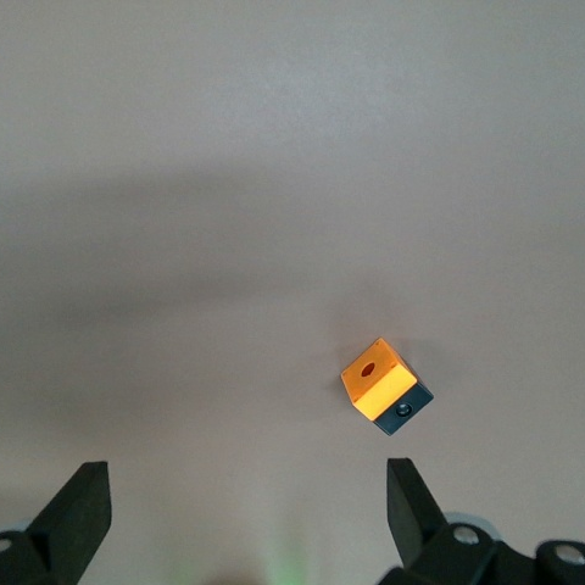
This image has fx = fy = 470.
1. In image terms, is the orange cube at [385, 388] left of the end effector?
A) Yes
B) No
B
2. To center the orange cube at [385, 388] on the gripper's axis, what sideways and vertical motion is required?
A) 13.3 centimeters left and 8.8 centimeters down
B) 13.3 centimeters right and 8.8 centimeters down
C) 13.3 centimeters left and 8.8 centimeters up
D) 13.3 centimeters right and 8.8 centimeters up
B
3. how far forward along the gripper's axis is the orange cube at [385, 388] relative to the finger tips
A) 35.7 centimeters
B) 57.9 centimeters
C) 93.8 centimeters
A
